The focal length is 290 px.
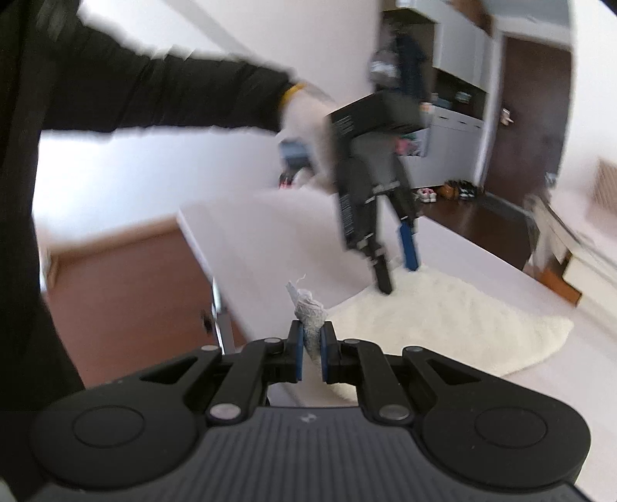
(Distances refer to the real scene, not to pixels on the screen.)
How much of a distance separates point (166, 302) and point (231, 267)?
1.004 metres

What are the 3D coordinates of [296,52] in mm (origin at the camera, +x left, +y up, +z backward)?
(85, 1471, -1611)

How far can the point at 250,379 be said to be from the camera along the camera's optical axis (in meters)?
0.072

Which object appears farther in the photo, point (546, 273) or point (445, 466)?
point (546, 273)

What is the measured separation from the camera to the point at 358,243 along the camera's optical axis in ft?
0.831

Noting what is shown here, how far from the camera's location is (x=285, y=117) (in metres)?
0.290

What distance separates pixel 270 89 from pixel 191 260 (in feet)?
4.352

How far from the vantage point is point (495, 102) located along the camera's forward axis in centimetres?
251.8

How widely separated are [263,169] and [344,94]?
900 mm

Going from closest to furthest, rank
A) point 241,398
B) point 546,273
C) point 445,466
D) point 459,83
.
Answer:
1. point 445,466
2. point 241,398
3. point 546,273
4. point 459,83

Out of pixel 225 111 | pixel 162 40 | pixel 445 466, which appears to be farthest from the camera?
pixel 162 40

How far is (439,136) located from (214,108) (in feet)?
8.741

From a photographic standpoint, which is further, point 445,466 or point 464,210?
point 464,210

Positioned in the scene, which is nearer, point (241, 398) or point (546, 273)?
point (241, 398)

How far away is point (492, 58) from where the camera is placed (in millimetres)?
2218

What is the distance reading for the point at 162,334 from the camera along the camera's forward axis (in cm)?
101.7

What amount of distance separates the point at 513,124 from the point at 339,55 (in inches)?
93.00

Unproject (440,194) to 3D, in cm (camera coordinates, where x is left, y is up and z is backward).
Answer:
(-136.2, 71.3, -269.6)

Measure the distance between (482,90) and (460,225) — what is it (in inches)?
75.26

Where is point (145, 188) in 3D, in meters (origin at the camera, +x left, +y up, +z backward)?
(1.021, 0.465, -1.538)

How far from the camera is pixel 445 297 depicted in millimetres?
300

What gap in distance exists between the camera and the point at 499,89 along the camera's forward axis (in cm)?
242.6

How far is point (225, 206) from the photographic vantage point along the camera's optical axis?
0.492 m
